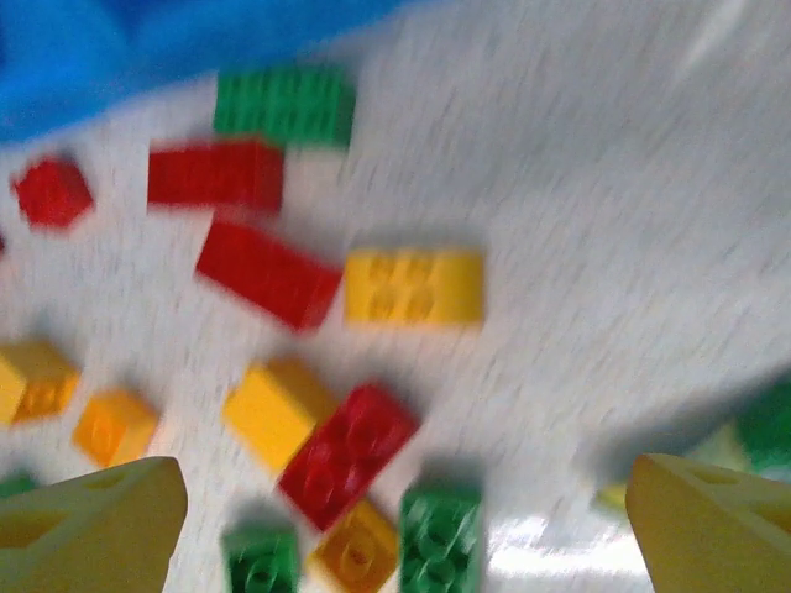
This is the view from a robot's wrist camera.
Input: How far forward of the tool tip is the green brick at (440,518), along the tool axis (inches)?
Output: 2.7 in.
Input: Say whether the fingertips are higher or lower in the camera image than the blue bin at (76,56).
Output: The fingertips are lower in the camera image.
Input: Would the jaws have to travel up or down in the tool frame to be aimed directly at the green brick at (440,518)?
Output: To aim directly at the green brick at (440,518), the end effector must shift, in its own frame, down.
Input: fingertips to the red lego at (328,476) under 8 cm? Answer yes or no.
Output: No
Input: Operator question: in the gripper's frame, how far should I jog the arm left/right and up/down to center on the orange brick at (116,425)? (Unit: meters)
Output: The gripper should go 0.146 m to the left and 0.094 m down.
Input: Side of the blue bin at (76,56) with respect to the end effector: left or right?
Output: Left, as far as I can tell.
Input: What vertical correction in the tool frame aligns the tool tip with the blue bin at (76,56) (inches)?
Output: The gripper's vertical error to the blue bin at (76,56), expressed in its own frame, is 3.0 in up.
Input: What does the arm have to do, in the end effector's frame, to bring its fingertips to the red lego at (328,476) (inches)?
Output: The TCP reaches the red lego at (328,476) after a tool-frame translation of 1.3 in to the left, 3.5 in down and 3.4 in forward.
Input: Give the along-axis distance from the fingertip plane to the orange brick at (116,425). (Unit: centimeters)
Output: Estimated 12.4 cm.
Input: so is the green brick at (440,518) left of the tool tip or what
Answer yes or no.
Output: No
